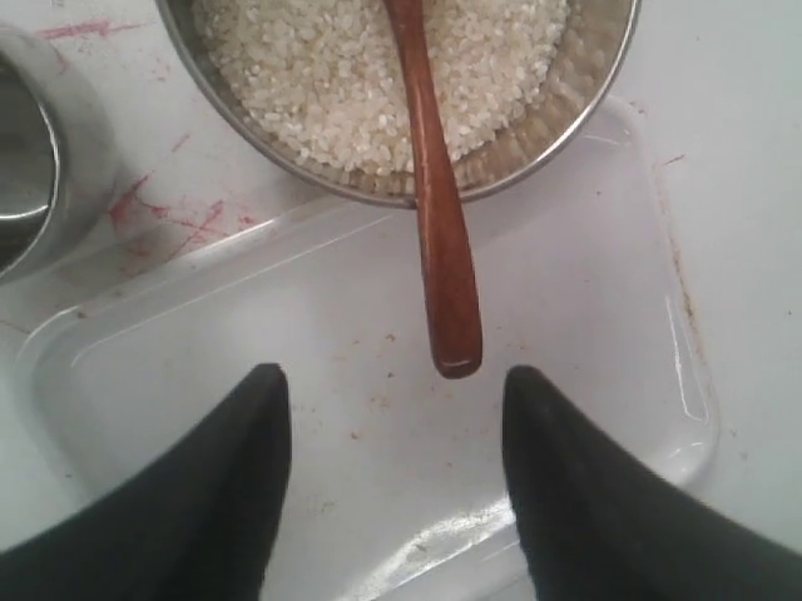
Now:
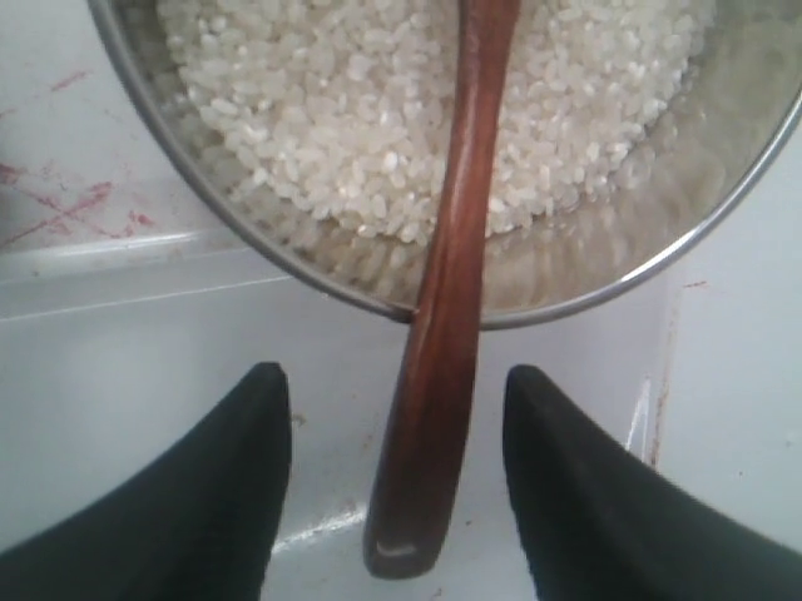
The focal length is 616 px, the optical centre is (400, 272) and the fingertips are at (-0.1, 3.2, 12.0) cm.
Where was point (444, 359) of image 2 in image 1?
[441, 221]
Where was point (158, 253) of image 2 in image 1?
[262, 235]
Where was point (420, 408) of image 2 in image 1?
[435, 253]
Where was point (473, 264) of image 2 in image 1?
[441, 158]
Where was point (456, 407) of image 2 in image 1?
[459, 248]
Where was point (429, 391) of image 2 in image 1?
[437, 241]
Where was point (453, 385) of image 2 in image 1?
[452, 235]
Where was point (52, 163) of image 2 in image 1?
[184, 197]
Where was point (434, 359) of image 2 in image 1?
[434, 222]
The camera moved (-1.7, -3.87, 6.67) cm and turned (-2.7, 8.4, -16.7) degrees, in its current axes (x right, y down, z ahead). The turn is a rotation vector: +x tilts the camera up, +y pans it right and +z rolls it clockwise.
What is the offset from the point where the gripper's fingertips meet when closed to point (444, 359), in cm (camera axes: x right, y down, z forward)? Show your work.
Match in image 1: (441, 221)
Lens distortion: small
With the camera's turn undone = (441, 221) rotated by (2.7, -8.4, 16.7) degrees = (369, 193)
Disparity in y = 193 - 359 = -166 px
Pixels from centre = 193 - 272 = -79 px
Depth = (focal length · move down - pixels from centre · move ahead) / disparity = (616 · (-3.87) - (-79) · 6.67) / (-166) = (-2383.92 - (-526.93)) / (-166) = -1856.99 / (-166) = 11.2 cm
Right of the camera = (x - centre x) · depth / focal length = (444 - 400) · 11.2 / 616 = 0.8 cm
Down from the camera = (y - centre y) · depth / focal length = (359 - 272) · 11.2 / 616 = 1.6 cm
Offset = (right, down, depth) - fingertips = (0.8, 1.6, 11.2) - (-0.1, 3.2, 12.0) = (0.9, -1.6, -0.8) cm
Between the fingers? no
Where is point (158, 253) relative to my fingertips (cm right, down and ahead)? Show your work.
Match in image 1: (262, 235)
Lens distortion: small
With the camera's turn undone = (262, 235) rotated by (2.7, -8.4, 16.7) degrees = (185, 150)
Disparity in y = 150 - 253 = -103 px
Pixels from centre = 150 - 272 = -122 px
Depth = (focal length · move down - pixels from centre · move ahead) / disparity = (616 · (-3.87) - (-122) · 6.67) / (-103) = (-2383.92 - (-813.74)) / (-103) = -1570.18 / (-103) = 15.2 cm
Right of the camera = (x - centre x) · depth / focal length = (158 - 400) · 15.2 / 616 = -6.0 cm
Down from the camera = (y - centre y) · depth / focal length = (253 - 272) · 15.2 / 616 = -0.5 cm
Offset = (right, down, depth) - fingertips = (-6.0, -0.5, 15.2) - (-0.1, 3.2, 12.0) = (-5.9, -3.7, 3.2) cm
Between the fingers? no
